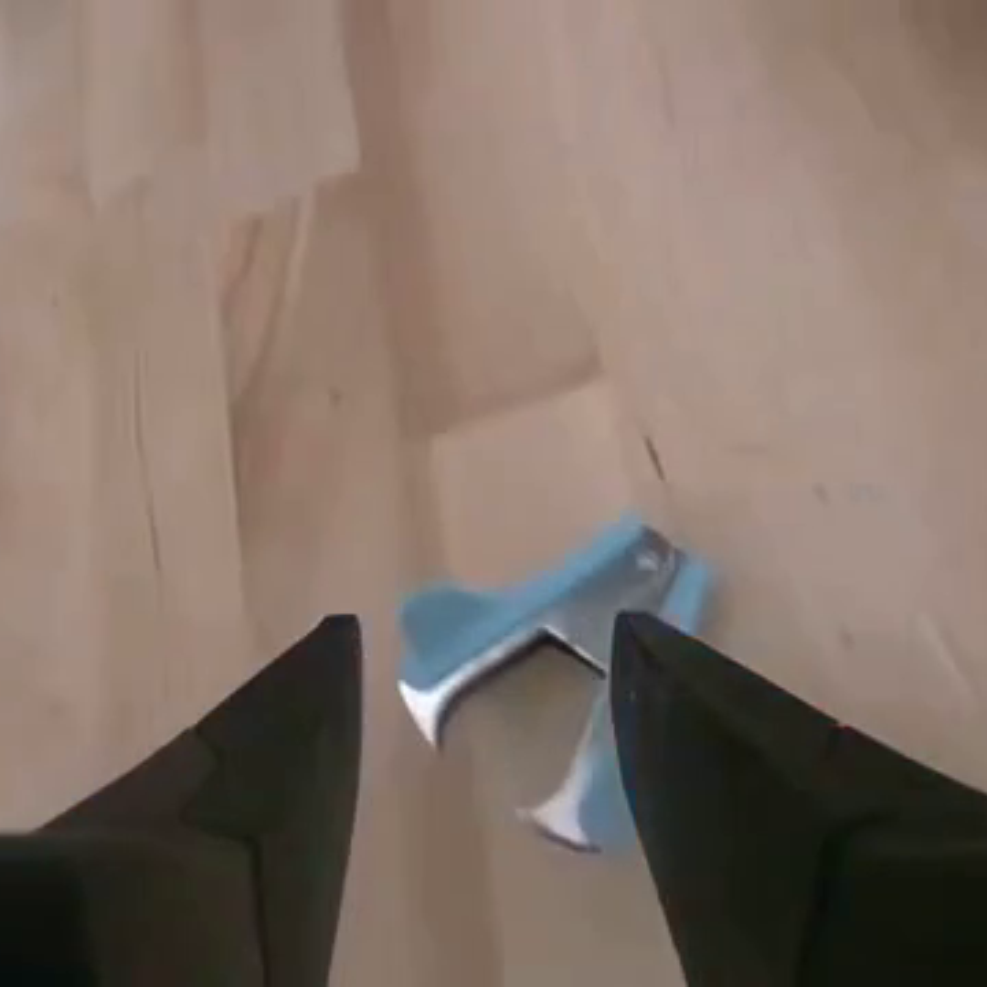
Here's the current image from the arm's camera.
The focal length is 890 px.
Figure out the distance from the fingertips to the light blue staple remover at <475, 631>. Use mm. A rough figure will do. 45 mm.
